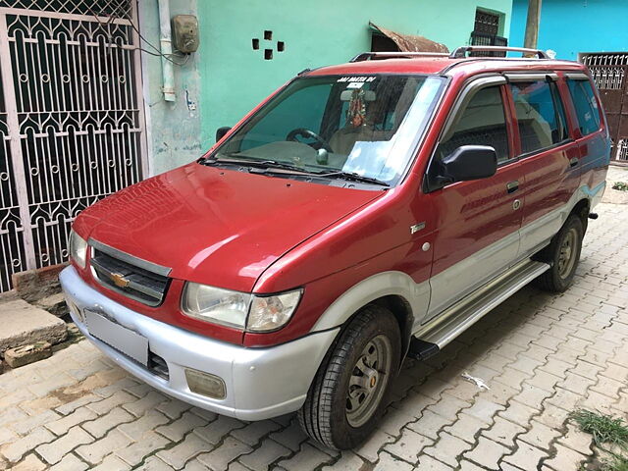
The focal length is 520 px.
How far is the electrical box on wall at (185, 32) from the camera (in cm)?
498.4
